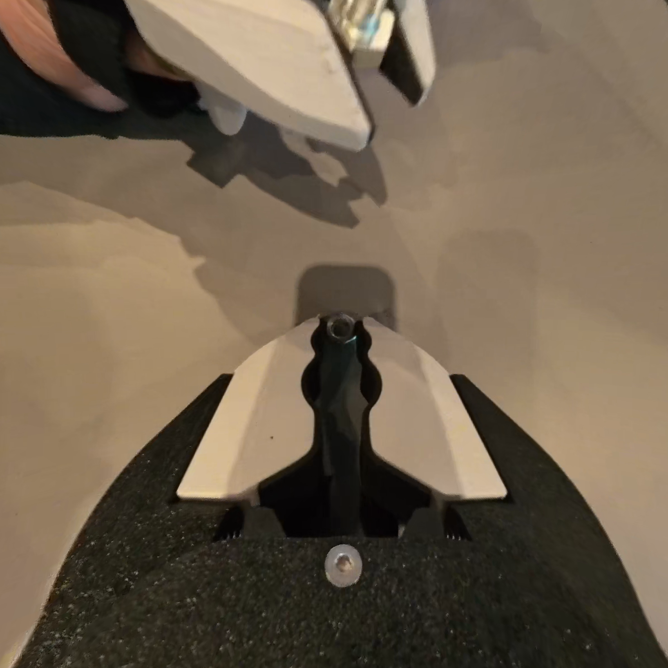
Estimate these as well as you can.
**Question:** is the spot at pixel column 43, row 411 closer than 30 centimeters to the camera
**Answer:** Yes

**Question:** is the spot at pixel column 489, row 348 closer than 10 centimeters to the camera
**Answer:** No

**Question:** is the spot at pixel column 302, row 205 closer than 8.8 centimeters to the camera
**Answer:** No

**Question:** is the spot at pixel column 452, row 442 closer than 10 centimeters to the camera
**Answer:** Yes

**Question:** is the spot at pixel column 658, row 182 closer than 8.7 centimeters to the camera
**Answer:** No

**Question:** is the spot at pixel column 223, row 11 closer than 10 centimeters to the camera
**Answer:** Yes

